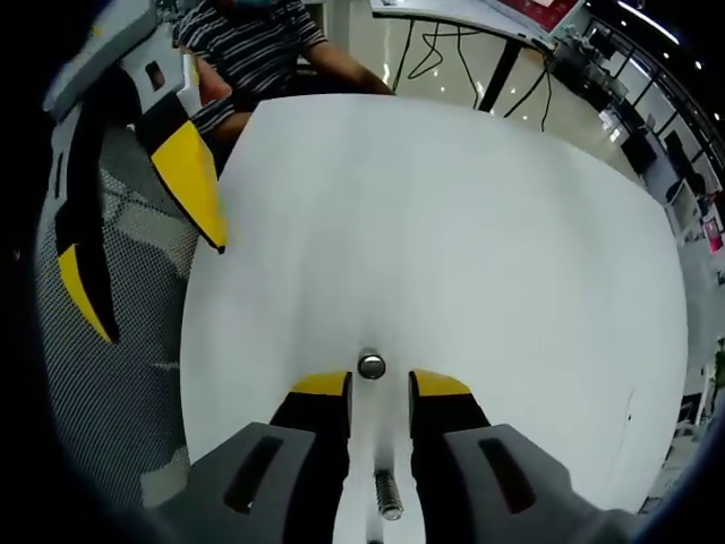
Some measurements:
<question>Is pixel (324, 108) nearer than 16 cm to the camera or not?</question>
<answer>No.</answer>
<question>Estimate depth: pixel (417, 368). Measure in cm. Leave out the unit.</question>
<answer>17.4</answer>
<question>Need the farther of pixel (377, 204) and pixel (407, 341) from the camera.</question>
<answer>pixel (377, 204)</answer>
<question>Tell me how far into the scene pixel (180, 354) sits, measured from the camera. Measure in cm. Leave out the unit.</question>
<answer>16.3</answer>
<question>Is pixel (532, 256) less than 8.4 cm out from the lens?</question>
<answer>No.</answer>
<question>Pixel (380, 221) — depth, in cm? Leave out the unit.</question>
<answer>21.2</answer>
